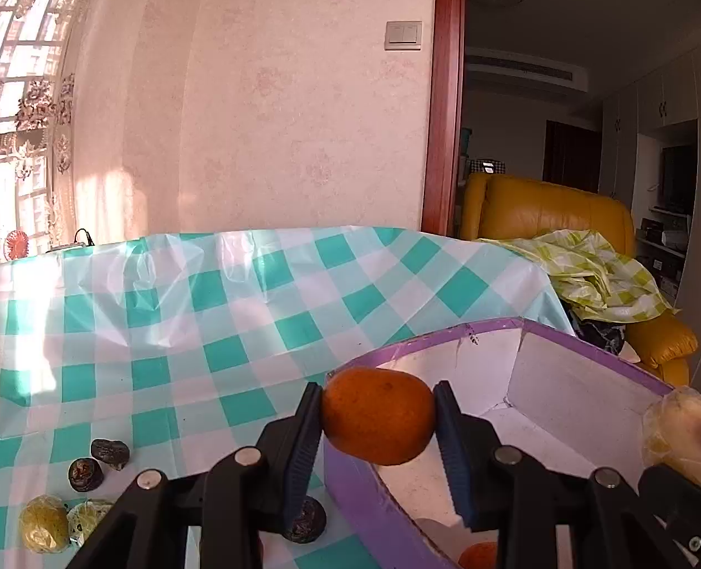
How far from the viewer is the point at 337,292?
546 mm

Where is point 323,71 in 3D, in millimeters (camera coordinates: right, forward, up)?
(-81, 758, 551)

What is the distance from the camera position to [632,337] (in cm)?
83.9

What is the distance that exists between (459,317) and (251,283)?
31.7 cm

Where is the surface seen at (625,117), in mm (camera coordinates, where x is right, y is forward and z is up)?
(2608, 2224, 1717)

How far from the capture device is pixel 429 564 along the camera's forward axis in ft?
0.348

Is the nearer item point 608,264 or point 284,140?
point 284,140

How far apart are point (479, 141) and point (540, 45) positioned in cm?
165.4

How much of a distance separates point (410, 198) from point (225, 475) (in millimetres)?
777

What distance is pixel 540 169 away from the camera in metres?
4.032

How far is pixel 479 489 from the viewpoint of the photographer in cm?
6.5

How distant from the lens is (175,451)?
27.9cm

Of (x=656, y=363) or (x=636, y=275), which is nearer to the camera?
(x=656, y=363)

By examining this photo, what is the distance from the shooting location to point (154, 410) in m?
0.334

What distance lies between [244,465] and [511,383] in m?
0.363

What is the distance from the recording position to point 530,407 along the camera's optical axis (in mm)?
333

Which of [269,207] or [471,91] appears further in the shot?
[471,91]

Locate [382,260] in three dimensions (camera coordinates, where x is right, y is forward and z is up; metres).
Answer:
(0.053, 0.576, 0.041)

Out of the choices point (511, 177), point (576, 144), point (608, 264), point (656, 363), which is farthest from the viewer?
point (576, 144)

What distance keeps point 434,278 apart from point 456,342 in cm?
17.5

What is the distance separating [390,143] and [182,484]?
80.4 centimetres

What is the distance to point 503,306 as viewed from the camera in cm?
39.2

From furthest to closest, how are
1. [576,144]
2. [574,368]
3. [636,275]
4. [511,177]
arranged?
[576,144] > [511,177] > [636,275] > [574,368]
